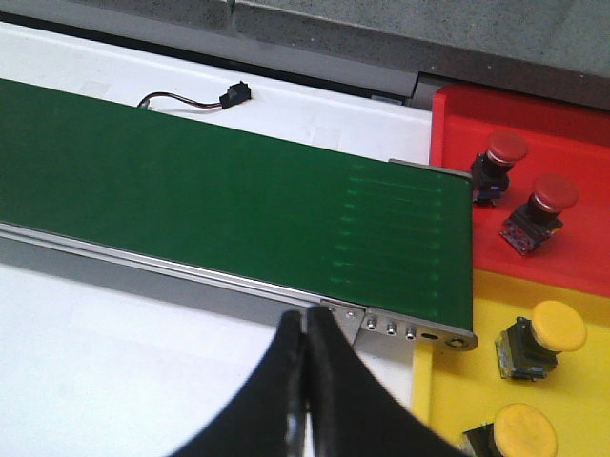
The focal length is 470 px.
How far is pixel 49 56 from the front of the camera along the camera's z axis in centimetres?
58.4

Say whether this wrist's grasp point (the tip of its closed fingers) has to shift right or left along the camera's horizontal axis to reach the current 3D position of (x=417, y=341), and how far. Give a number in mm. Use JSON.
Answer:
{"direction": "right", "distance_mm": 88}

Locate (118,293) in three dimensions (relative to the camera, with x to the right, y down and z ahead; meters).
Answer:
(-0.158, 0.066, 0.406)

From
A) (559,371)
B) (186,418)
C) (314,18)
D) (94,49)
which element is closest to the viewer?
(186,418)

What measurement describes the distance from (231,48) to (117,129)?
8.71 inches

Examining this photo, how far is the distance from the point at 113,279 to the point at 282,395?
376mm

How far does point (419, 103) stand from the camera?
1.924 ft

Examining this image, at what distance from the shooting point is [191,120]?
436mm

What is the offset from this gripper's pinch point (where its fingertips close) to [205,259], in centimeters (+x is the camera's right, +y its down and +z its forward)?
(-7.5, -0.1, 23.4)

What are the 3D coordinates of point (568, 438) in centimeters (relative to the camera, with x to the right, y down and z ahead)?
(20.3, 16.8, 36.0)

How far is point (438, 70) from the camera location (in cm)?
52.6

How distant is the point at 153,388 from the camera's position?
0.361 meters

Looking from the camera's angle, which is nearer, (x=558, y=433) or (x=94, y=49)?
(x=558, y=433)

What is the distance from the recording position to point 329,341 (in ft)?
0.307

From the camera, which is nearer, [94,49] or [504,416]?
[504,416]

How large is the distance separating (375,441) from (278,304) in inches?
13.92

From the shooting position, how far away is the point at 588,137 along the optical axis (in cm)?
55.4

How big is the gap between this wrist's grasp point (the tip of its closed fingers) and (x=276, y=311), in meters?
0.296

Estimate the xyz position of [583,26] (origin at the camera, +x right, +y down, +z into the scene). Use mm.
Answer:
(324, -221, 545)

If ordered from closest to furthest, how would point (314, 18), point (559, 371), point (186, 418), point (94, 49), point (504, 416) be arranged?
point (504, 416) < point (186, 418) < point (559, 371) < point (314, 18) < point (94, 49)

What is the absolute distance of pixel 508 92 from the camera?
21.45 inches

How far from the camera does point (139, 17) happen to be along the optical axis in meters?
0.569

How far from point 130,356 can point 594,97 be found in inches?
20.72

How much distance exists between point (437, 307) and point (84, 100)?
361 millimetres

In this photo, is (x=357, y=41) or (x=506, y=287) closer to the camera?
(x=506, y=287)

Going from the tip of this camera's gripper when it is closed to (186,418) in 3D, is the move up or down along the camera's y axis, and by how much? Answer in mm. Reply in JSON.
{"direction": "down", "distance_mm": 117}

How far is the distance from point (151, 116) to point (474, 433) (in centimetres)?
37.1
